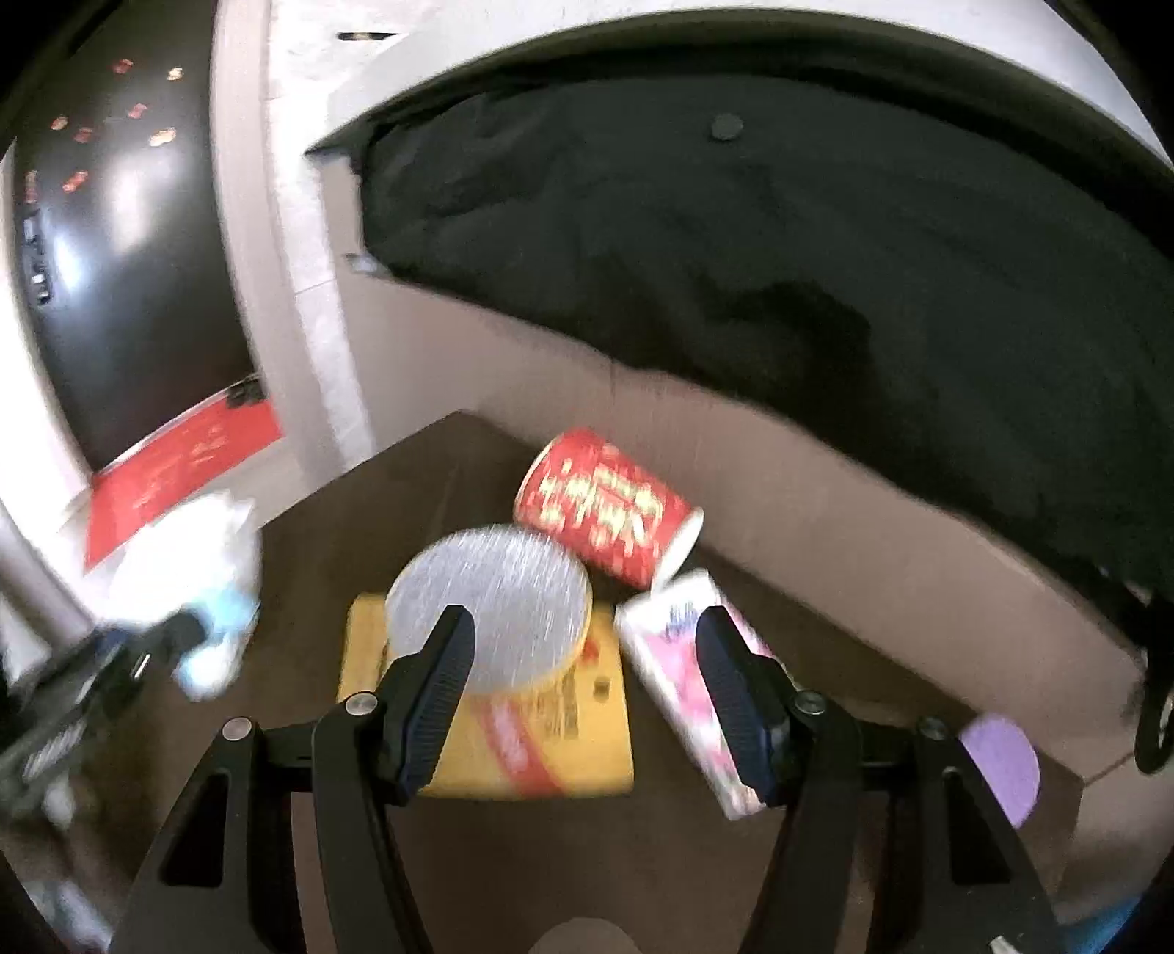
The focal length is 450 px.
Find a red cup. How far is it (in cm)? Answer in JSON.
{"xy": [585, 494], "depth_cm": 23.4}
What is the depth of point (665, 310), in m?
0.20
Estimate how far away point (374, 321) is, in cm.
47.7
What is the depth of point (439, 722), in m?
0.08
